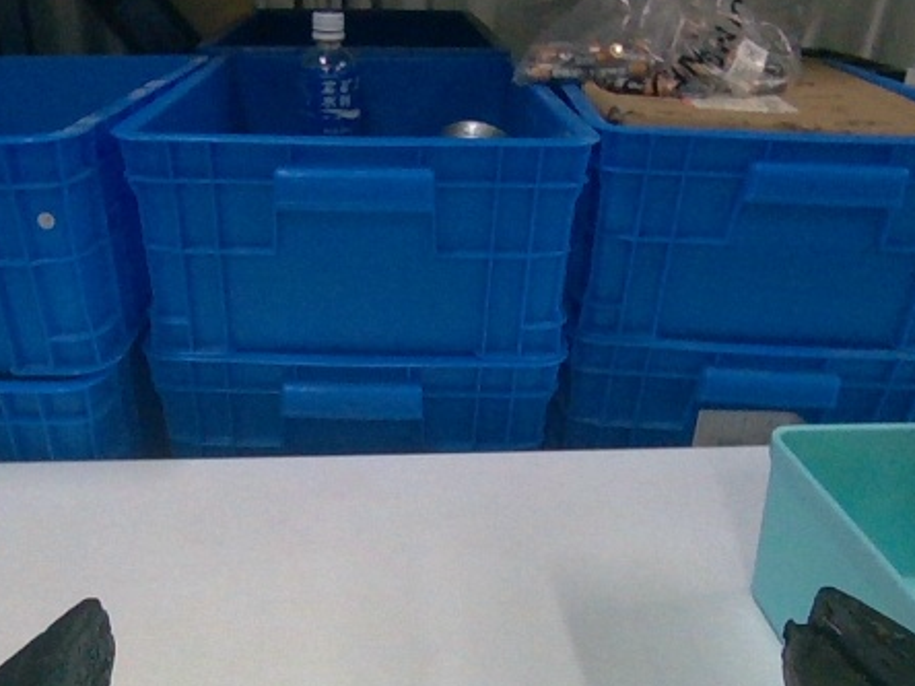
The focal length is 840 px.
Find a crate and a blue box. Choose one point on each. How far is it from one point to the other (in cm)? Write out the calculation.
Crate: at (398, 237), depth ≈ 56.4 cm
Blue box: at (714, 235), depth ≈ 60.5 cm
Difference in the image plane ≈ 23.0 cm
Depth difference = 60.5 - 56.4 = 4.1 cm
Total distance = sqrt(difference in the image plane^2 + depth difference^2) = sqrt(23.0^2 + 4.1^2) = 23.4 cm
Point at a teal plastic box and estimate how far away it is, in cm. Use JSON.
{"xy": [901, 516], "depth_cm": 45.7}
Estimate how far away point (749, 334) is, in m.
0.644
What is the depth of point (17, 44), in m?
1.121
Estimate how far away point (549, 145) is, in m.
0.534
